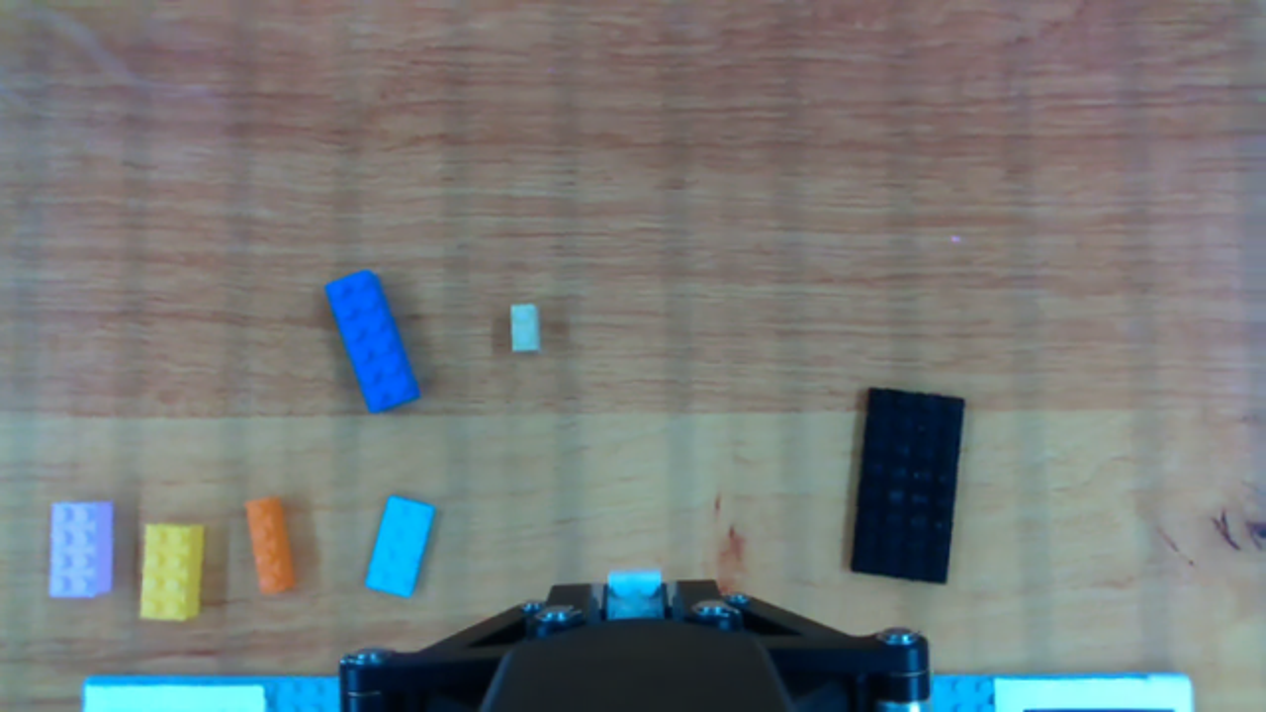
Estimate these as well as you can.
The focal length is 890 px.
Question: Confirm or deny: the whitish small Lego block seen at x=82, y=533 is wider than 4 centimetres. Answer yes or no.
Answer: no

